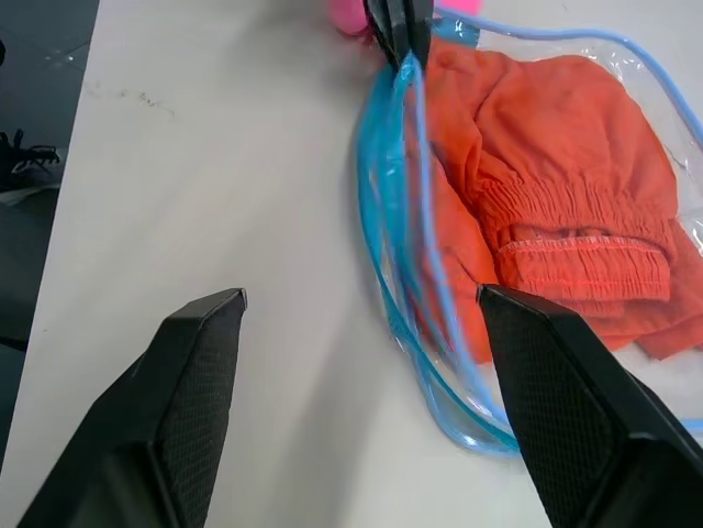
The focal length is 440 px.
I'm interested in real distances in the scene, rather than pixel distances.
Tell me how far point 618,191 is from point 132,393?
24.5 cm

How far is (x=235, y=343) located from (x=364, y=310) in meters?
0.12

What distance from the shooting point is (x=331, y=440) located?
0.576 ft

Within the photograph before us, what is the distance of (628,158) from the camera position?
0.782ft

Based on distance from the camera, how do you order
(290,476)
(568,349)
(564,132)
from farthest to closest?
(564,132)
(290,476)
(568,349)

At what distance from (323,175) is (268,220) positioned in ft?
0.14

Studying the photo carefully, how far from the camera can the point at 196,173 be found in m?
0.22

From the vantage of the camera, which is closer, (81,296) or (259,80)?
(81,296)

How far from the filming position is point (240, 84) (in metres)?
0.26

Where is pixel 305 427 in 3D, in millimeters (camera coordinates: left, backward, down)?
(16, -177, 67)

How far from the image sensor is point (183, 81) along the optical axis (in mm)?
249

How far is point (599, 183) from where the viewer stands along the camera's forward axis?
0.738 feet

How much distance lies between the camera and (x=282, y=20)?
291mm

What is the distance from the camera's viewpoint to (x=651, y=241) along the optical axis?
21.0cm

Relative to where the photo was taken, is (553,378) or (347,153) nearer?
(553,378)

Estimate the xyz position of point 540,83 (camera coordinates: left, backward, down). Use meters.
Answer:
(-0.121, -0.265, -0.111)

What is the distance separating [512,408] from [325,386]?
0.11 m

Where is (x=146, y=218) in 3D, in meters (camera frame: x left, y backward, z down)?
(0.094, -0.206, -0.021)

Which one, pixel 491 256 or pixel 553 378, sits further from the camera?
pixel 491 256

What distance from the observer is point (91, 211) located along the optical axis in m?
0.20

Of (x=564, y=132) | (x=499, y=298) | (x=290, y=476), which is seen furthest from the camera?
(x=564, y=132)

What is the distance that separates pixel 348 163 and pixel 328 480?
16.1 centimetres

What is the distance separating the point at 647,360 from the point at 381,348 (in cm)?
14.2
